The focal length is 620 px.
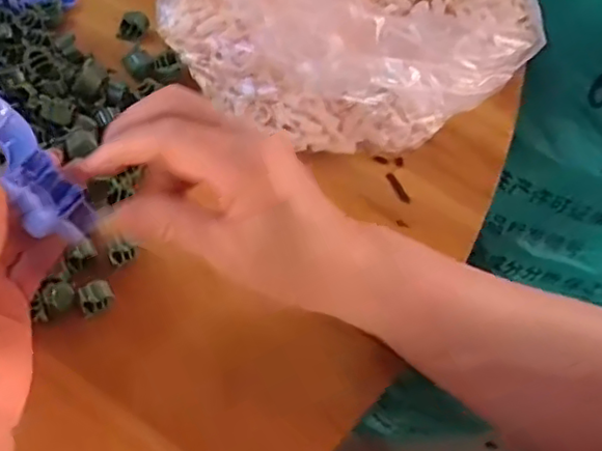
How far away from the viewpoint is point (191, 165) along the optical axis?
0.812ft

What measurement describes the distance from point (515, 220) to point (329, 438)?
0.399 metres

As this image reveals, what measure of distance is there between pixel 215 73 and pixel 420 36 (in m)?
0.117

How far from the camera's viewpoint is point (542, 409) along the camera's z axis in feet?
1.076

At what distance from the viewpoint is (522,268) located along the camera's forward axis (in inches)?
27.33

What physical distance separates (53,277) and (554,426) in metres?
0.266

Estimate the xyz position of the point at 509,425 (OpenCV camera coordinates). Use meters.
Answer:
(0.101, 0.105, 0.340)

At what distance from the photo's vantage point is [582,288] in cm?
69.8

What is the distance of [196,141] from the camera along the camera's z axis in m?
0.246

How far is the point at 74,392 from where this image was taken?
0.297 m

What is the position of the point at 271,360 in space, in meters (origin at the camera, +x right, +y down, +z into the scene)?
(-0.018, 0.072, 0.326)

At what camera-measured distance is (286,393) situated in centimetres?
32.5

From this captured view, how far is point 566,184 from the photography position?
62.3 cm

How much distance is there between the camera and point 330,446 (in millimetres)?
325

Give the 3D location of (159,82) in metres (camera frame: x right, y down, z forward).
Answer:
(-0.093, -0.090, 0.393)

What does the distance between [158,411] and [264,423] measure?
56 millimetres

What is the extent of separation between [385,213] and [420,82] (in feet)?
0.247
